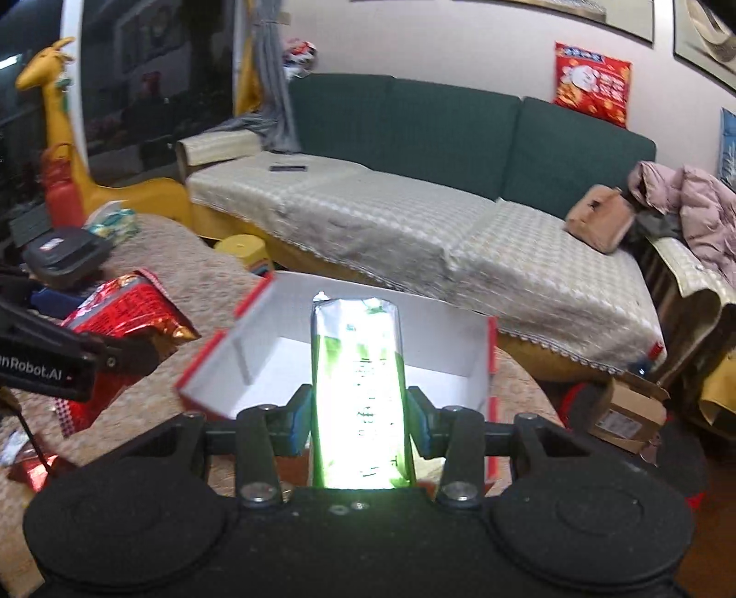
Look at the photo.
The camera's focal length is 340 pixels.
(1) what depth is the green packet at x=359, y=396 at
Solution: ~0.132 meters.
(2) What distance is pixel x=217, y=82 from the camera at?
Solution: ~1.649 meters.
(3) How much distance separates the camera from pixel x=413, y=231?
Solution: ~0.950 meters.
(4) Please report the distance between the lens and pixel x=181, y=81.
Solution: ~1.485 meters.
(5) How far into the scene is pixel x=560, y=87, counting from the camera?
Solution: ~1.036 meters.
